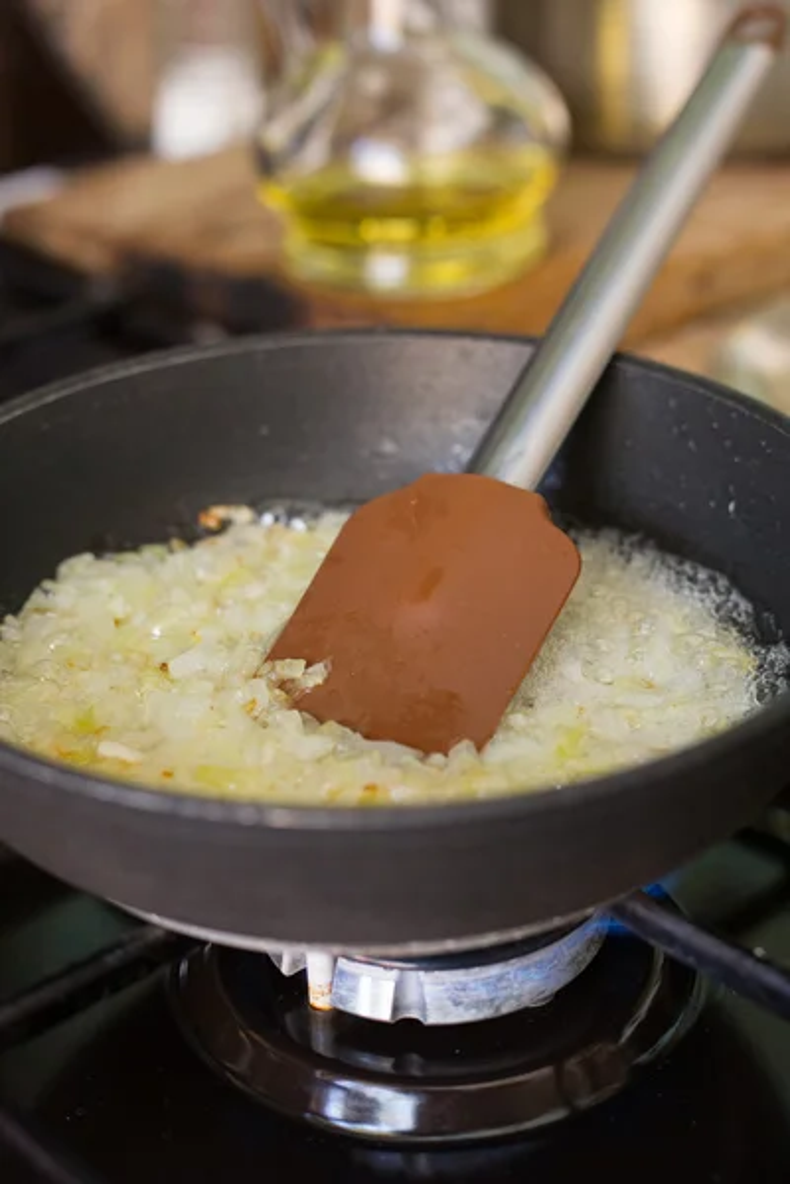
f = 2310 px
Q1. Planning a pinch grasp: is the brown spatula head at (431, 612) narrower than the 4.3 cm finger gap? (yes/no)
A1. No.

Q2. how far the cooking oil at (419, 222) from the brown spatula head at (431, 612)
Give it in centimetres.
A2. It's about 34.5 cm.

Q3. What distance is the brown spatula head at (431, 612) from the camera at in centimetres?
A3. I'd estimate 61.1 cm.

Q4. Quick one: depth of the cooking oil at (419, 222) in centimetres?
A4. That's 92.0 cm.

